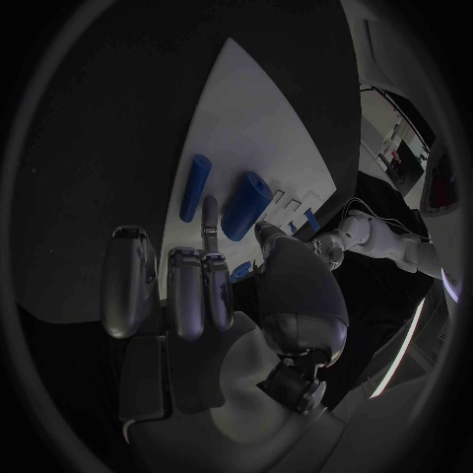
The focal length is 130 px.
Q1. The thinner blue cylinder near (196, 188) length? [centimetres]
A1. 4.7

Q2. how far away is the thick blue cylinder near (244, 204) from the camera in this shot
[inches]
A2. 4.2

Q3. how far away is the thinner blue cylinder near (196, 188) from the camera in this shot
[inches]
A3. 3.5

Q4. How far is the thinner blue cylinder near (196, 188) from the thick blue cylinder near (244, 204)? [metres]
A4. 0.040

